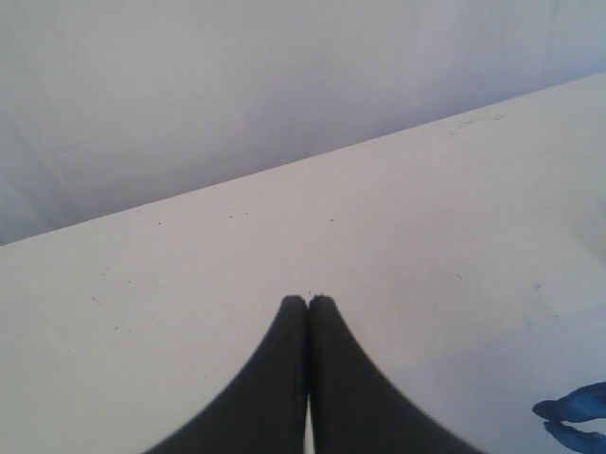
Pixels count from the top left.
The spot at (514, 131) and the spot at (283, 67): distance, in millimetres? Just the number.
345

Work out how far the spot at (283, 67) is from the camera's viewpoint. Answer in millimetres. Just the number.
642

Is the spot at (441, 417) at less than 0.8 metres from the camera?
Yes

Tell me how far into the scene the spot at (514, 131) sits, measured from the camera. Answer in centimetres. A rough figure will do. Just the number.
68

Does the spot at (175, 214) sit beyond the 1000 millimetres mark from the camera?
No

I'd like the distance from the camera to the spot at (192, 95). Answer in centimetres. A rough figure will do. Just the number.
63

